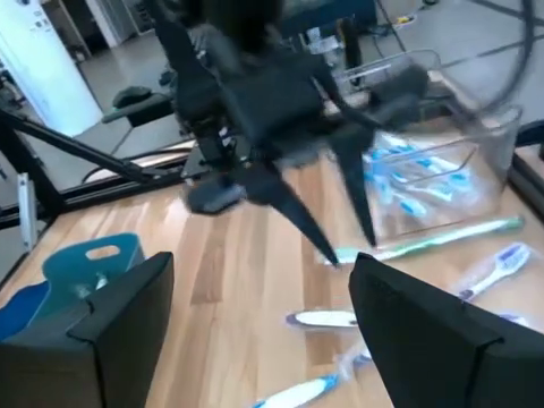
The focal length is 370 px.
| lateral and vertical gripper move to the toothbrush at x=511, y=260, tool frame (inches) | 9.3 right, 4.0 down |
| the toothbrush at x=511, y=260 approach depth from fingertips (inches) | 7.3 |
